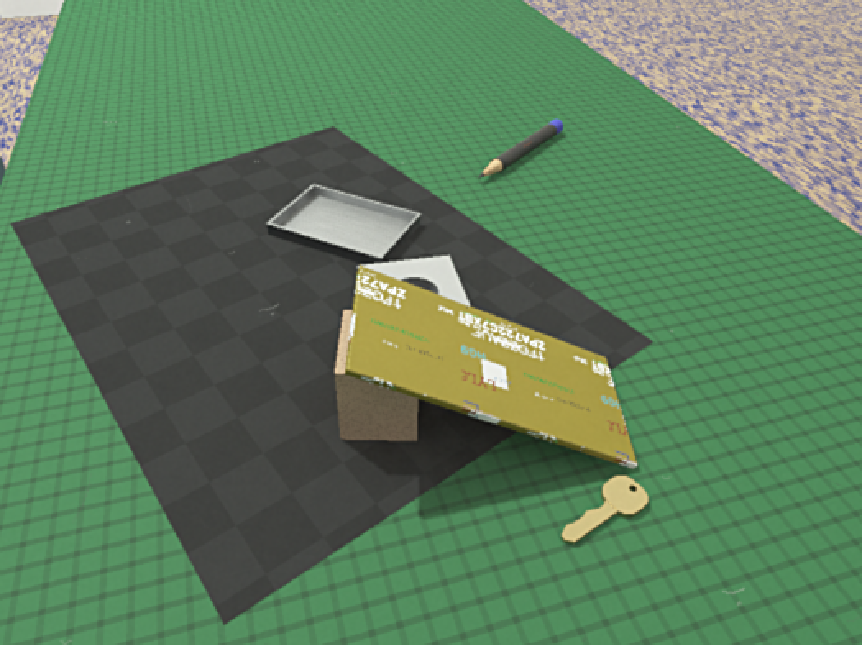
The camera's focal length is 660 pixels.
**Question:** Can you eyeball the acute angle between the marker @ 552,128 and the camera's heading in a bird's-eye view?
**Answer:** 36 deg

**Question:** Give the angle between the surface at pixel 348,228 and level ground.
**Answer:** 0 deg

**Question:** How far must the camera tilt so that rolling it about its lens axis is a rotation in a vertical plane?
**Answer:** 42 deg

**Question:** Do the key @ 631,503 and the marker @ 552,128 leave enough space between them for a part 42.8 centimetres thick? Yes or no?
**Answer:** no

